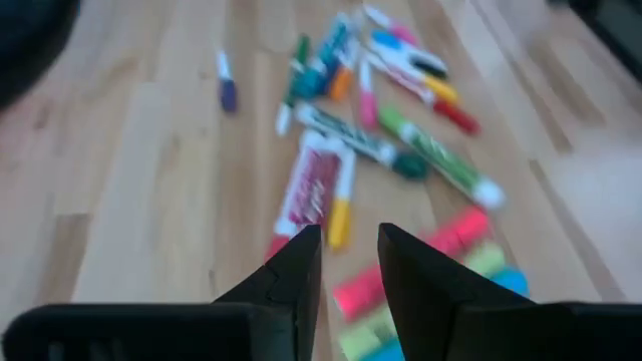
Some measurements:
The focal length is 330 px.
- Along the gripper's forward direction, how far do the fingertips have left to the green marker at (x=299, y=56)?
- 26 cm ahead.
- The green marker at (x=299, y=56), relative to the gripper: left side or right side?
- The answer is left.
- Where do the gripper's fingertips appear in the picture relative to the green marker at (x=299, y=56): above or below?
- In the picture, the gripper's fingertips are below the green marker at (x=299, y=56).
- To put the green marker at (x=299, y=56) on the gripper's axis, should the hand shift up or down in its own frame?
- Move up.
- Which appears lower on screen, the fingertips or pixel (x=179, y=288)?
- In the camera image, pixel (x=179, y=288) appears lower than the fingertips.
